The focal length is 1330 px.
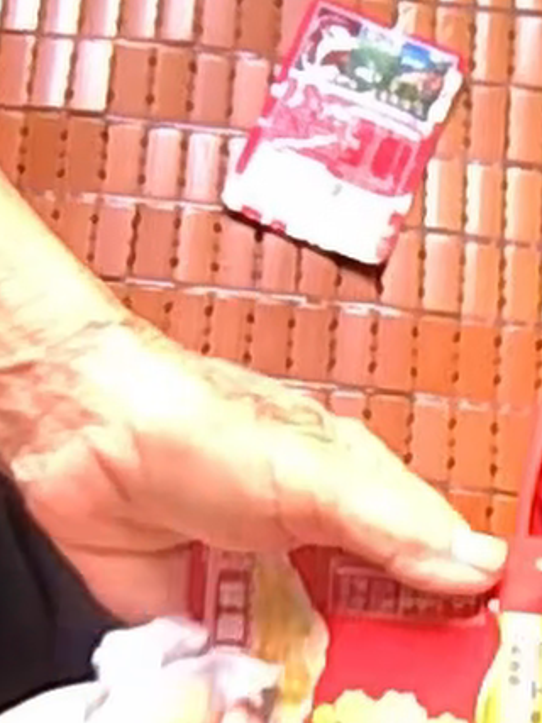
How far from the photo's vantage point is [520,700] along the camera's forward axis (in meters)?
0.325

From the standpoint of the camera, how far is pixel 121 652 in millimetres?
325

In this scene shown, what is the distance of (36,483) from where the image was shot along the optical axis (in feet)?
1.045

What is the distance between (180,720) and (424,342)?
248 mm

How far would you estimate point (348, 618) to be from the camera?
33.7cm

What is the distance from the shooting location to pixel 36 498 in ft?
1.047

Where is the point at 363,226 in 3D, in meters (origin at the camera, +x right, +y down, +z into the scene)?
(0.037, -0.055, 0.535)

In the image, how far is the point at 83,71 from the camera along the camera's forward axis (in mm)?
544

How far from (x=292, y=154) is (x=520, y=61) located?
0.107 meters

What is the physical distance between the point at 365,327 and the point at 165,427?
0.232 meters

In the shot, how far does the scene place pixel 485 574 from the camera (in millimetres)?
323

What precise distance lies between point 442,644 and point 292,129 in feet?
0.888

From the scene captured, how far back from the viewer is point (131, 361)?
0.311 meters

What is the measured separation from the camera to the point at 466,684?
1.075ft

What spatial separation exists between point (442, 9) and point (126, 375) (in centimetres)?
31.2

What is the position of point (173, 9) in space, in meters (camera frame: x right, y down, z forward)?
(-0.041, -0.148, 0.553)

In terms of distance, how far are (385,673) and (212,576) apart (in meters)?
0.049

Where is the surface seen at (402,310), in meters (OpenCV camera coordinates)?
(0.052, -0.020, 0.530)
